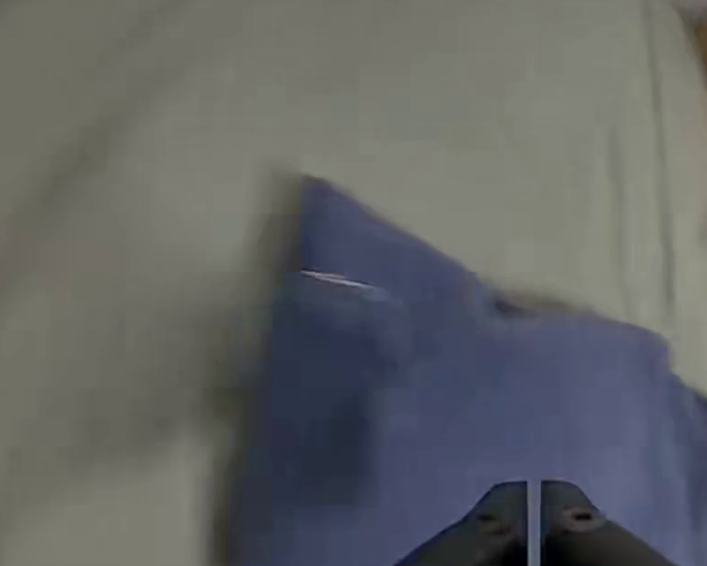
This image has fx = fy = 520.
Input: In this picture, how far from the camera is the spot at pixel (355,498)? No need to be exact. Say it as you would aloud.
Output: sixteen centimetres
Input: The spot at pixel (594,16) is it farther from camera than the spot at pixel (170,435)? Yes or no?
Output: yes
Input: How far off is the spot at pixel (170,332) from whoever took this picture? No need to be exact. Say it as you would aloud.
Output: fifteen centimetres
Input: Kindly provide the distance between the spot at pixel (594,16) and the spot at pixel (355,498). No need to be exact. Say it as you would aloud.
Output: fifty-two centimetres
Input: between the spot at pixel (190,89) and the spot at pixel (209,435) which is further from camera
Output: the spot at pixel (190,89)
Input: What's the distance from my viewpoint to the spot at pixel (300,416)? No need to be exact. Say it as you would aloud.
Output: sixteen centimetres
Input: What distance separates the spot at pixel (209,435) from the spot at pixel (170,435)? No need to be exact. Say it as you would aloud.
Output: one centimetre
